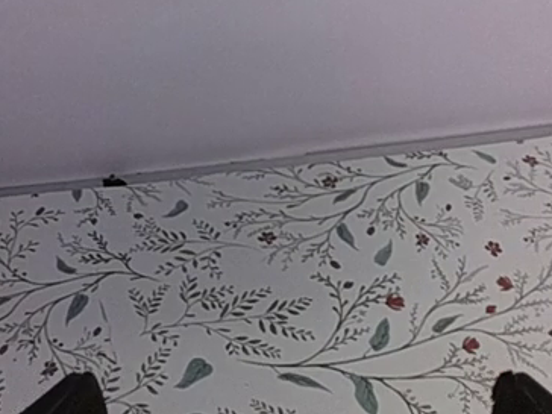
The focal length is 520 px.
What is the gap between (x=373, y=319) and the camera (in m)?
0.415

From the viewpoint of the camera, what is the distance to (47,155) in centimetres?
49.8

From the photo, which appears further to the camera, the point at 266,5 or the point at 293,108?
the point at 293,108

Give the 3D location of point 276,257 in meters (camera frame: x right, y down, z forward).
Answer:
(0.001, 0.044, 0.457)

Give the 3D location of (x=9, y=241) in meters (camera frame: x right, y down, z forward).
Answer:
(-0.256, 0.039, 0.456)

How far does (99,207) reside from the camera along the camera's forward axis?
0.488m

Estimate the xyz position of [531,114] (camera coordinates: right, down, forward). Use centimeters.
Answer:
(32.0, -11.0, 58.6)

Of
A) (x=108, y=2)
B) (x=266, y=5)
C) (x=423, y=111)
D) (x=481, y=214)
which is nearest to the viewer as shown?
(x=108, y=2)

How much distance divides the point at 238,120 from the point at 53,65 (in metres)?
0.189

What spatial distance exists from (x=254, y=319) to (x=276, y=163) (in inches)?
7.11

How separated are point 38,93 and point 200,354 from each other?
0.906ft

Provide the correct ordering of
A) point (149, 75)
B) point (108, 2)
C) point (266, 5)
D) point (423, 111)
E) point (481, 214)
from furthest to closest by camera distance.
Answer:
point (423, 111) → point (481, 214) → point (149, 75) → point (266, 5) → point (108, 2)

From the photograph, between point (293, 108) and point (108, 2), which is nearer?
point (108, 2)

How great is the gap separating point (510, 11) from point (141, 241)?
0.429 meters

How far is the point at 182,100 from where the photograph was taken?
48.0 centimetres

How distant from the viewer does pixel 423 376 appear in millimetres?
381

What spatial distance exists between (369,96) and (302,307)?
230 millimetres

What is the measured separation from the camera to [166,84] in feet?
1.515

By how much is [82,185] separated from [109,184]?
0.097ft

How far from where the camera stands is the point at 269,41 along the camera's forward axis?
0.448 m

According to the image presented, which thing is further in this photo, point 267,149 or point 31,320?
point 267,149

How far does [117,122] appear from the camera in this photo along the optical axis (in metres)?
0.484

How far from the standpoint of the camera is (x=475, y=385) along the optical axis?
0.373 m
